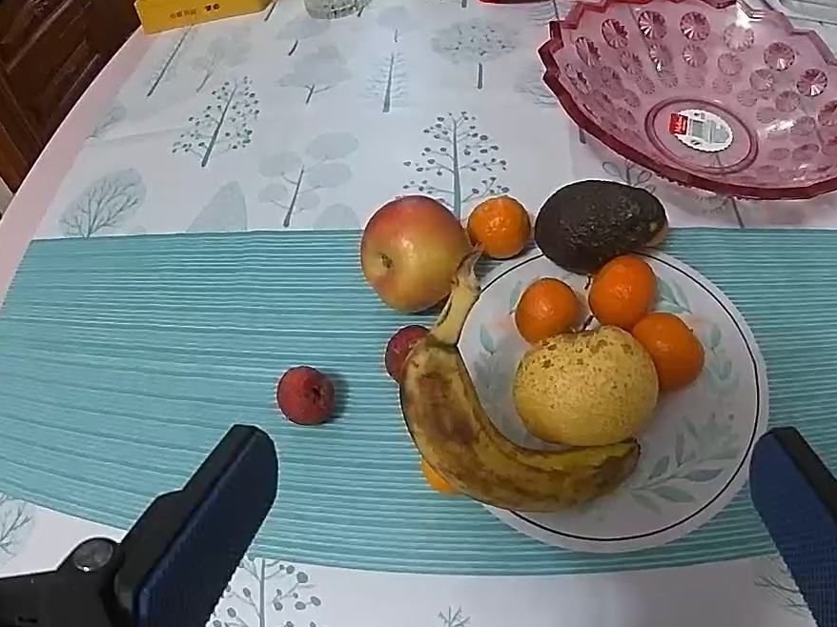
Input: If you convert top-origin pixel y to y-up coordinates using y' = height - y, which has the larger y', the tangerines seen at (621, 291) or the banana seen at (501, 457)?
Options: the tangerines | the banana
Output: the tangerines
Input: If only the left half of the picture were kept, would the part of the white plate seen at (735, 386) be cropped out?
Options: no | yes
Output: yes
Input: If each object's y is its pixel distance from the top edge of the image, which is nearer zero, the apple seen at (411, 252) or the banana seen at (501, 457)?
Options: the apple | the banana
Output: the apple
